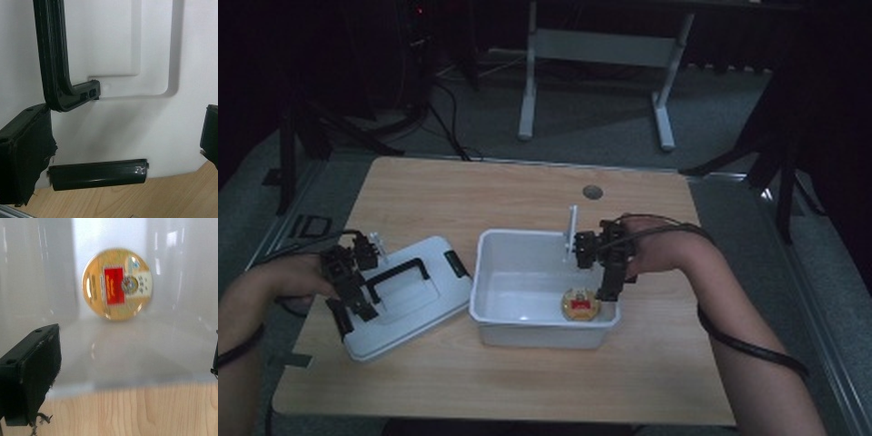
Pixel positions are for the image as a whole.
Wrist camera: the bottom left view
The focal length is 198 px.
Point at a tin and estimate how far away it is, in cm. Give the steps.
Location: (116, 283)
Opposite edges: (92, 259), (141, 308)
Size in pixels = sqrt((141 - 92)^2 + (308 - 259)^2) = 69 px
True size: about 7.2 cm
Distance from the camera = focal length * true size / size in pixels = 198 * 7.2 / 69 = 20.7 cm
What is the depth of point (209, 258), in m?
0.225
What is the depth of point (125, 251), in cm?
19.3
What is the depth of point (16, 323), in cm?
22.0
